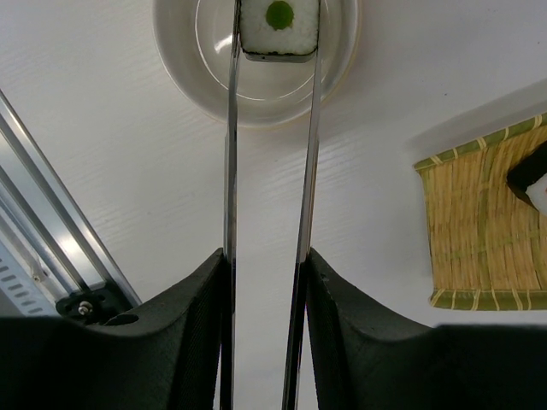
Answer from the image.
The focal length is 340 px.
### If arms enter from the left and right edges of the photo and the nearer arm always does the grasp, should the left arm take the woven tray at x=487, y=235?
No

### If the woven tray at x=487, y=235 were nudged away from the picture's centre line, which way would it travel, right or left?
Right

